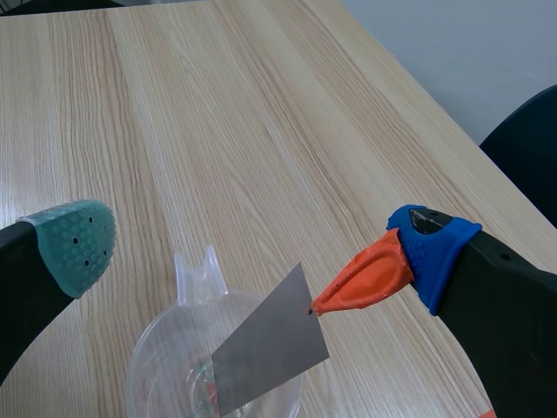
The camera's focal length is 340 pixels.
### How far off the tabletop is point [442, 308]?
206 mm.

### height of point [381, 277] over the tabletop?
204 mm.

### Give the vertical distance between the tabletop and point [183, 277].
87 mm.

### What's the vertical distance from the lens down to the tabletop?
295 mm.

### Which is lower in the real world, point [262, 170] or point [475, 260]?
Point [262, 170].

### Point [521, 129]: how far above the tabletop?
18 mm.

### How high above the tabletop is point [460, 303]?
215 mm.

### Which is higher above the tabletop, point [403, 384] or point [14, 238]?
Point [14, 238].

